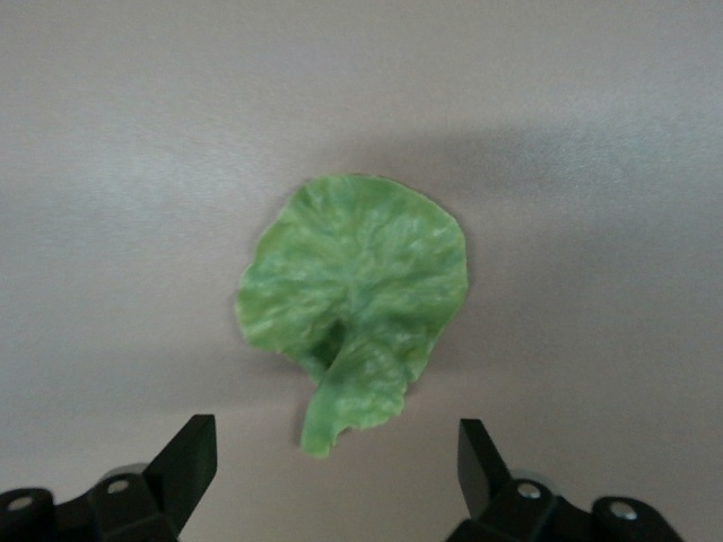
Input: How far ahead, along the approach direction, is the point located at (x=356, y=278) from the gripper fingers?
Output: 63 mm
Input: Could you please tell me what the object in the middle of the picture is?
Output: It looks like a green lettuce leaf, possibly an artificial one.
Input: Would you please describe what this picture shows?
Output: A crinkled green leaf resembling lettuce lies on a plain greyish surface, with two black gripper fingers visible at the bottom corners.
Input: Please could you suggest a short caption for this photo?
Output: Leafy green before a robot gripper
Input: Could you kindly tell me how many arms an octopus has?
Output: An octopus has eight arms.
